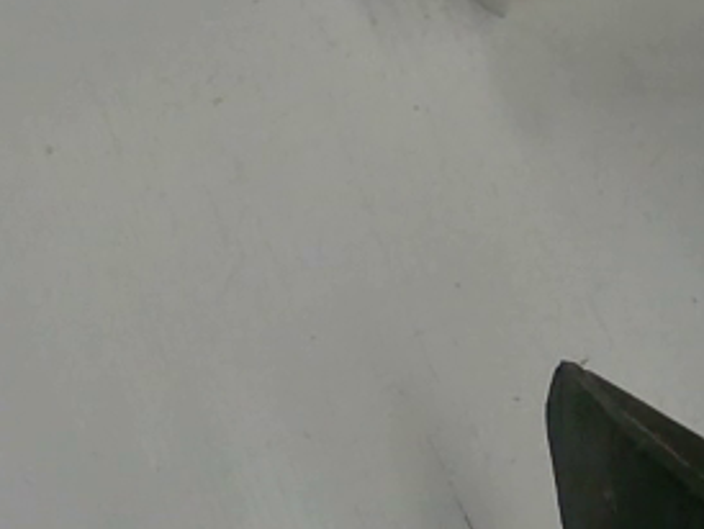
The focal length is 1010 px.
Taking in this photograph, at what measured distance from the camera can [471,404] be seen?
31.5 cm

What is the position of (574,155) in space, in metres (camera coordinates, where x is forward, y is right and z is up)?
(0.333, 0.072, 0.036)

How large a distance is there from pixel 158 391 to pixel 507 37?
17.0cm

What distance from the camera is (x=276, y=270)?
33.9cm

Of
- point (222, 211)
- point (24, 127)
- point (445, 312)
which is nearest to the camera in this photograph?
point (445, 312)

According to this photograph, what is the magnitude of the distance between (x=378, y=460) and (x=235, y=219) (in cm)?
9.7

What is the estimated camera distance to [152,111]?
0.37 metres

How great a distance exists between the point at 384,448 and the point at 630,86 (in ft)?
0.47

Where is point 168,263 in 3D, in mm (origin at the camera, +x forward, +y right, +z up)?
(347, -64, 0)

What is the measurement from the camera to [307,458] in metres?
0.32

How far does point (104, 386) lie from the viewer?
1.108 ft

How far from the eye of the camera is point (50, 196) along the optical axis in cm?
36.3

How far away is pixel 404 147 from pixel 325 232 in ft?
0.13

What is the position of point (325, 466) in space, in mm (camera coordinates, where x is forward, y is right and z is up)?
(317, -9, -64)

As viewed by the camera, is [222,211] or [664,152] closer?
[664,152]

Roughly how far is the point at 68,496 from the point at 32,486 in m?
0.01

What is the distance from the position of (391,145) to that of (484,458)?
11.0cm

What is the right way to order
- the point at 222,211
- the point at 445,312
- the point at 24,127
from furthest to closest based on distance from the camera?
the point at 24,127 → the point at 222,211 → the point at 445,312

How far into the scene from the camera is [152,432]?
0.33 meters

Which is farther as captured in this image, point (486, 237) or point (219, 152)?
point (219, 152)

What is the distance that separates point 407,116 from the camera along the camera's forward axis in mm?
348

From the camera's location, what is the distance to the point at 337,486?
0.31 m
